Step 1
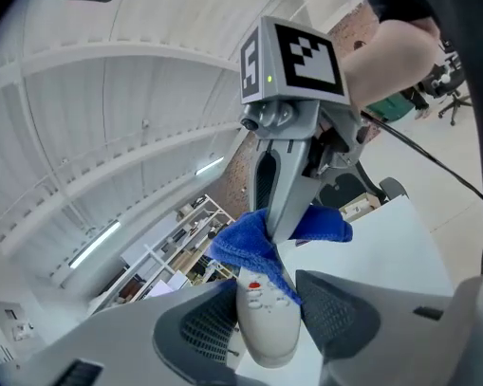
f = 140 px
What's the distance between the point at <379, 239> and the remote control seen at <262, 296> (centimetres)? 43.1
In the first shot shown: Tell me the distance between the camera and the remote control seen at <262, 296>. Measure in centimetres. 7.8
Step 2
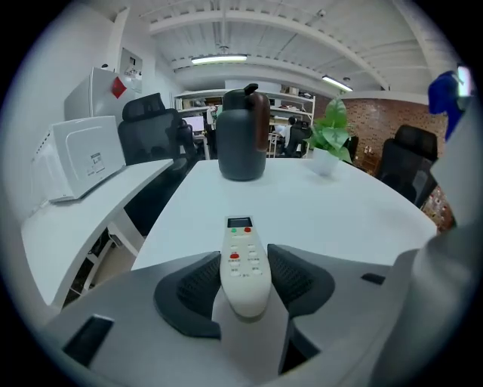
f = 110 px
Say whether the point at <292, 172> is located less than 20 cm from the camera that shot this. No.
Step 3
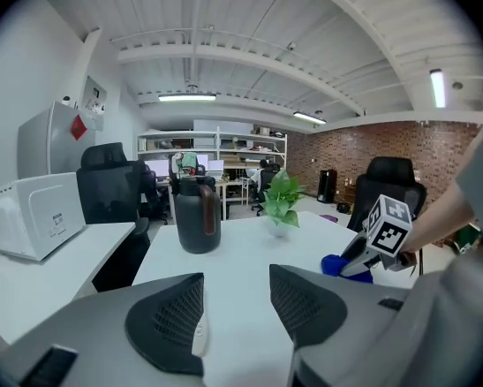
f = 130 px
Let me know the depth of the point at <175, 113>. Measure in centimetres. 289.4
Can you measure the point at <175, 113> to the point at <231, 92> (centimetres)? 146.6
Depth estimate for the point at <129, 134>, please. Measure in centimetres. 213.5
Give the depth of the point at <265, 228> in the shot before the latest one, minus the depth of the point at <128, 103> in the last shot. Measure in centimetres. -173.7
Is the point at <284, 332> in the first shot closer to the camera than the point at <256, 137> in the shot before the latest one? Yes.
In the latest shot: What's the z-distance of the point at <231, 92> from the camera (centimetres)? 280.7
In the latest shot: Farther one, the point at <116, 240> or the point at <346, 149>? point at <346, 149>
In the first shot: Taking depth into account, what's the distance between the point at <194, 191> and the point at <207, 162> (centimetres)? 105.9
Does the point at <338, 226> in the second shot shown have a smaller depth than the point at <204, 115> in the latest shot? Yes.
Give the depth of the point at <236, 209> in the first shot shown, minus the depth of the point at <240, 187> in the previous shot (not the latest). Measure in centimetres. 554.5
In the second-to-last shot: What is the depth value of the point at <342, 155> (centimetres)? 24.9
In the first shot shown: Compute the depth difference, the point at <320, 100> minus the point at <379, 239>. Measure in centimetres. -20.2
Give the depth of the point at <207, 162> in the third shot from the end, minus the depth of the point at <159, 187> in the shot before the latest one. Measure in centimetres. 428.6
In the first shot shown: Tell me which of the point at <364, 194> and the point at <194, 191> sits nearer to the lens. point at <364, 194>
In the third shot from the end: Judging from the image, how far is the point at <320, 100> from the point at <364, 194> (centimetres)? 96.2
